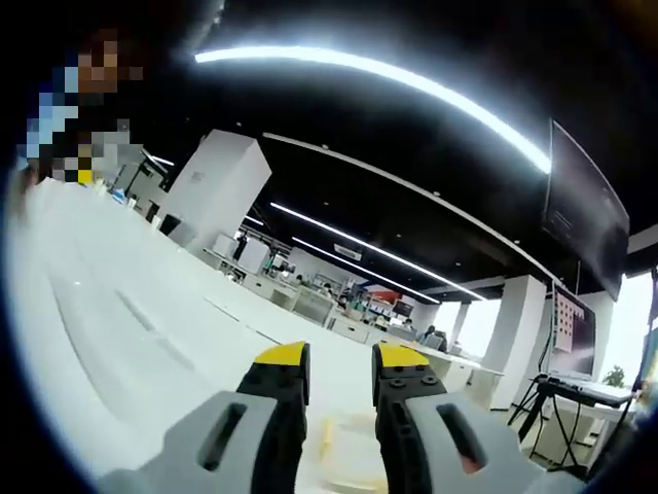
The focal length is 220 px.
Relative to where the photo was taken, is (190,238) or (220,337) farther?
(190,238)

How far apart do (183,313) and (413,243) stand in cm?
429.0

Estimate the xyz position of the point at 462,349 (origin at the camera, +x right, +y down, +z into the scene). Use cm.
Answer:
(300.0, 245.0, 438.6)

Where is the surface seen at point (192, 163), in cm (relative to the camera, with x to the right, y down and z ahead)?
(-249.0, -146.7, 280.8)

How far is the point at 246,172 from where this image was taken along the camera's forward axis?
3.120 metres

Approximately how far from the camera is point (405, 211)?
3.463 m

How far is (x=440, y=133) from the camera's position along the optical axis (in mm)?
1873

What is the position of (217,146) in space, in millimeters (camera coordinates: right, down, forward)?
(-2056, -1728, 2890)

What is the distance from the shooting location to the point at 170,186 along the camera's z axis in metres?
2.782

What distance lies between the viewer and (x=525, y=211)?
6.834 ft

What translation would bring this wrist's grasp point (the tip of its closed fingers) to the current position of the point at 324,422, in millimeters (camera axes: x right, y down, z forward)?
(-33, 170, 92)

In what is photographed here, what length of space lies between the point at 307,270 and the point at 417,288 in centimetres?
265.3

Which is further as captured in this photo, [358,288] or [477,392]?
[358,288]

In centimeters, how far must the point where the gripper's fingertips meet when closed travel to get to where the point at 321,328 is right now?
95.8

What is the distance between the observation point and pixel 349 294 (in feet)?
15.888

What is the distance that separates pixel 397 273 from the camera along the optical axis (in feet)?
16.096

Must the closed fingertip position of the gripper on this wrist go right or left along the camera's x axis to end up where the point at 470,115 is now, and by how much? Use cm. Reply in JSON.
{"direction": "right", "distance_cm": 121.1}

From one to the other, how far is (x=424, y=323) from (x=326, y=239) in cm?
309.8

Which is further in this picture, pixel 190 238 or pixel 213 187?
pixel 213 187

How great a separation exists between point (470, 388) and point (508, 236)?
2838mm

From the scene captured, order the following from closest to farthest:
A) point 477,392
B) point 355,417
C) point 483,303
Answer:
point 355,417 < point 477,392 < point 483,303

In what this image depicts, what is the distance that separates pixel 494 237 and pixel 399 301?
257.5 cm

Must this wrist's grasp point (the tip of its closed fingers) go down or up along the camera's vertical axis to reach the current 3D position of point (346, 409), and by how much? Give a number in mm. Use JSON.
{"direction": "down", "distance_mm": 199}

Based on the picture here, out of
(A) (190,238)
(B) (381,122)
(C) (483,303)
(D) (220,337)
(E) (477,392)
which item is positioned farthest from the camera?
(C) (483,303)

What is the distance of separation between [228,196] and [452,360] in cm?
391.7

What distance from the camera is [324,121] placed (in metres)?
2.399

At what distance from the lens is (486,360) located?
303.4 cm
